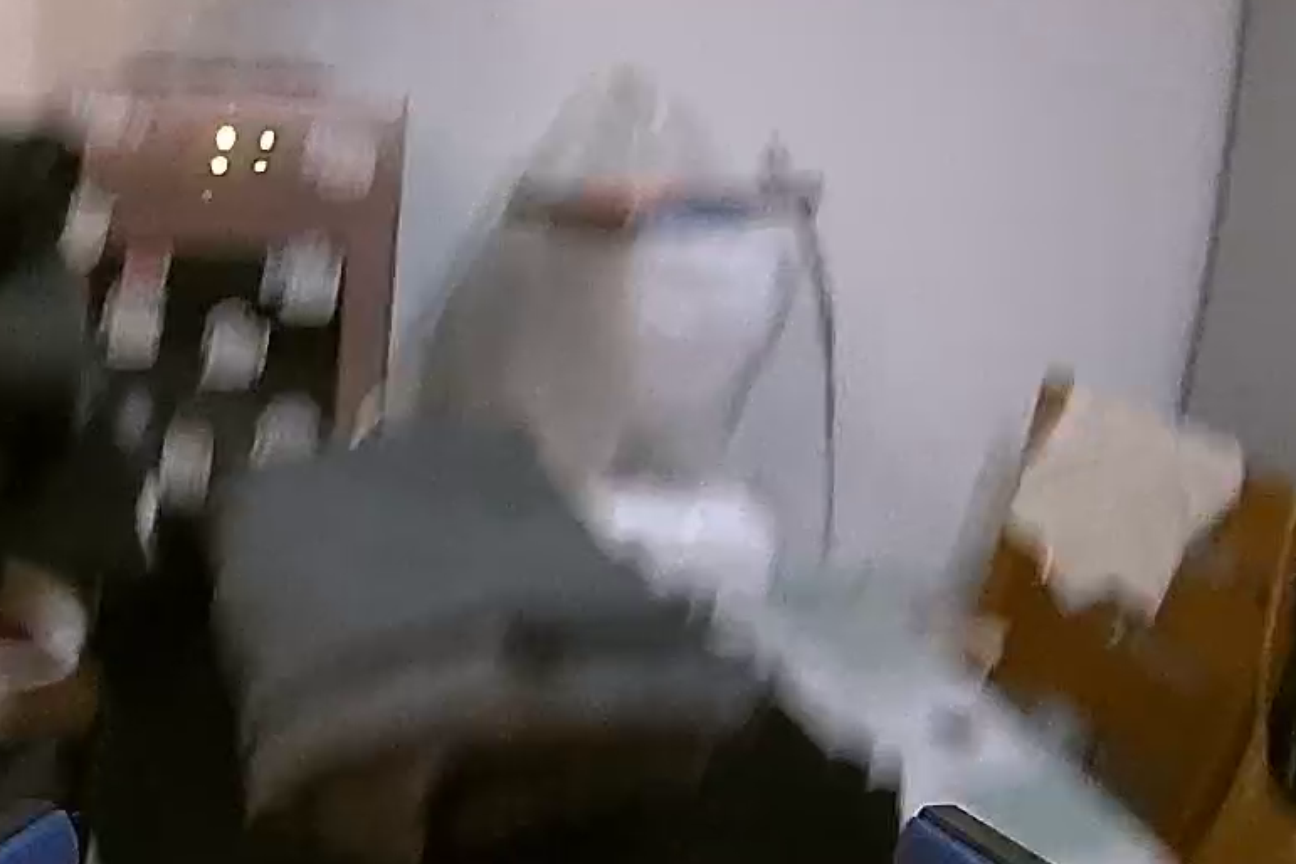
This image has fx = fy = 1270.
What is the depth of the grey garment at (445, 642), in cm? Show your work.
Real span ≈ 14.3 cm
Edges: (237, 702), (646, 585)
Apparent span = √((646 − 237)² + (702 − 585)²) = 425 px
Depth = focal length × real span / apparent span = 1270 × 14.3 / 425 = 42.7 cm
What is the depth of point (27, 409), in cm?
48.6
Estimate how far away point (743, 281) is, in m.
0.849
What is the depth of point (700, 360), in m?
0.861
